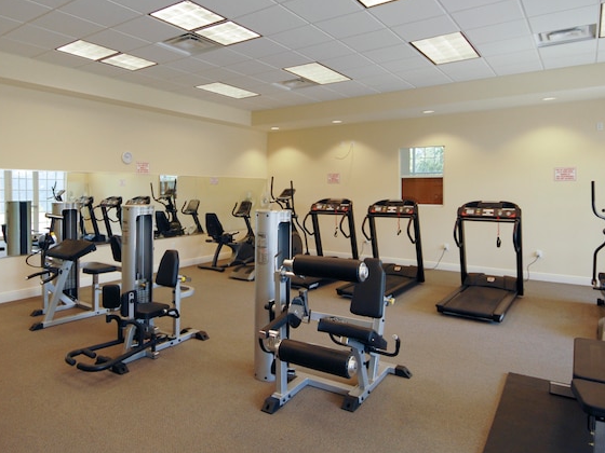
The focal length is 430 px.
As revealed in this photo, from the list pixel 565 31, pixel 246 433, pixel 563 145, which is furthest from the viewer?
pixel 563 145

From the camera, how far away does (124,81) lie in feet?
20.1

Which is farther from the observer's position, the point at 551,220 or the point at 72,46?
the point at 551,220

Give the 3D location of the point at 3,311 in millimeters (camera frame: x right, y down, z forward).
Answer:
(-3376, 959, 4898)

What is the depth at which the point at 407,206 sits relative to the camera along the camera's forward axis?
608 cm

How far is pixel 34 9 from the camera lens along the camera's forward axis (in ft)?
12.4

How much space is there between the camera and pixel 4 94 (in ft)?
17.2

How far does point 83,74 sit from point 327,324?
496 cm

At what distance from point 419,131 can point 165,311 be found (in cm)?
546

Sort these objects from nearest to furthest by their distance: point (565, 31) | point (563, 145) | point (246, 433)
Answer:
point (246, 433) < point (565, 31) < point (563, 145)

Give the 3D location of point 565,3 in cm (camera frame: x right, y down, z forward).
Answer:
(222, -188, 353)

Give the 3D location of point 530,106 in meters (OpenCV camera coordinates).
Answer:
(3.43, -1.81, 6.31)

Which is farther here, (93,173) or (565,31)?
(93,173)

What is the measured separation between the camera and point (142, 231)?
3.81 m

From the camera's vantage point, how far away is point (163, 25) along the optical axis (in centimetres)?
413

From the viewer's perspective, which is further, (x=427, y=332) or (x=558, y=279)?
(x=558, y=279)

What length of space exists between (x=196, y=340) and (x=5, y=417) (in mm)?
1580

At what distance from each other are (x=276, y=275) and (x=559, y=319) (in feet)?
11.5

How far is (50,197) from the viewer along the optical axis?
5753mm

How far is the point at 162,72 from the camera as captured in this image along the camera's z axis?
572cm

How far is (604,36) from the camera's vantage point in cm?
425

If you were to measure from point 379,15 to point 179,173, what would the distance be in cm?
467

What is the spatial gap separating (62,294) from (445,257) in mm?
5670
